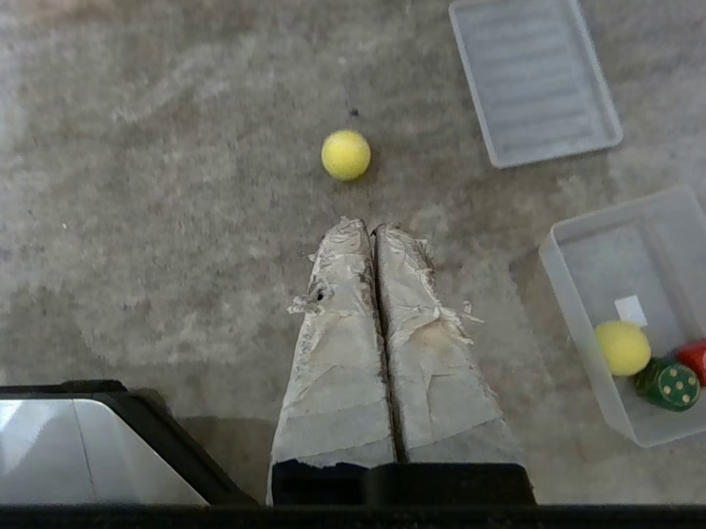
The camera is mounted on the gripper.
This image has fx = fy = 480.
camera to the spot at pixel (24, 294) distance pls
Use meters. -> I'd estimate 0.659 m.
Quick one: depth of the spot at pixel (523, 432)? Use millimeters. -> That's 607 mm.
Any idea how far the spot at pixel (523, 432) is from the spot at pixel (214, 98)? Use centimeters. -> It's about 64.0 cm.
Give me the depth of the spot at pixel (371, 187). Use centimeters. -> 67.3 cm from the camera.
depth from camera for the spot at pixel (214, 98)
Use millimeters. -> Maybe 710 mm.
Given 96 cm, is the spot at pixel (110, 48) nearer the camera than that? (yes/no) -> yes
